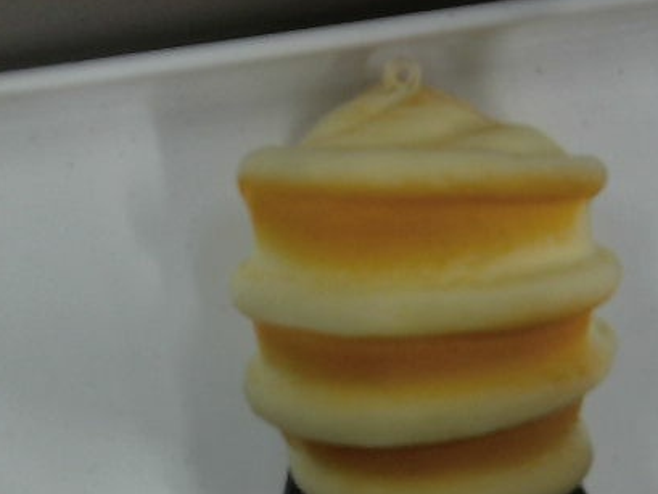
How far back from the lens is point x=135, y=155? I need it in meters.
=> 0.135 m
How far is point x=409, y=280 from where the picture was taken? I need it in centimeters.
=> 10.6 cm
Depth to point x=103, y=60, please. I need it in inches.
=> 5.0 in
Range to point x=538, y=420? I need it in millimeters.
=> 114 mm
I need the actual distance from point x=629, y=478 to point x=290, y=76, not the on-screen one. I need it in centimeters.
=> 11.6 cm
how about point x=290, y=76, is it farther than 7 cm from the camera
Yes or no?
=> yes
